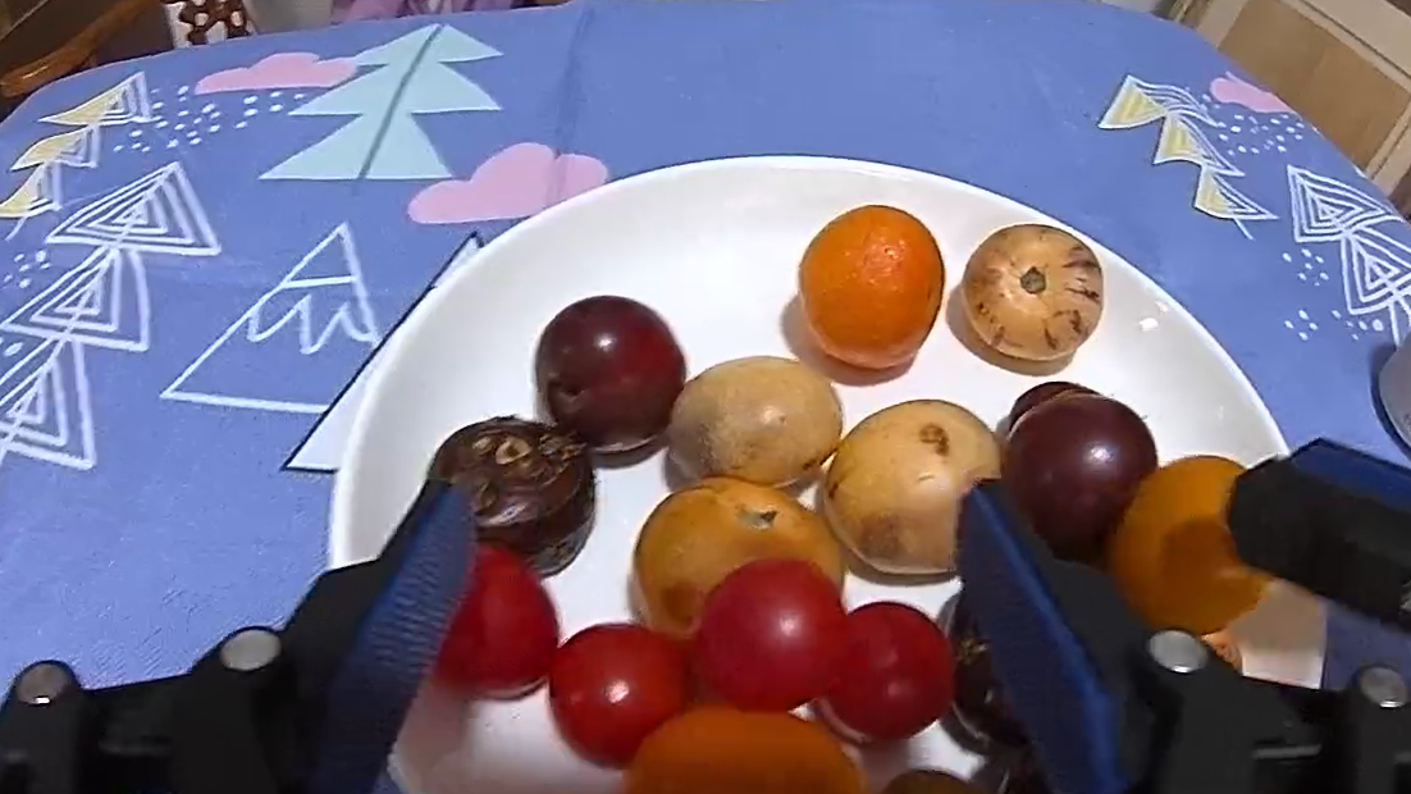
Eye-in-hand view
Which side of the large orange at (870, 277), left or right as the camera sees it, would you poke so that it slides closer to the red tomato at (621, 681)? Right
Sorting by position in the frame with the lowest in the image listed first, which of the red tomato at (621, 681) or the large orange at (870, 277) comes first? The red tomato
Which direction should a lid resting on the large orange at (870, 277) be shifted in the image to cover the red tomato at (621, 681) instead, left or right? Left
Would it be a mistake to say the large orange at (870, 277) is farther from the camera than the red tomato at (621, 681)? No
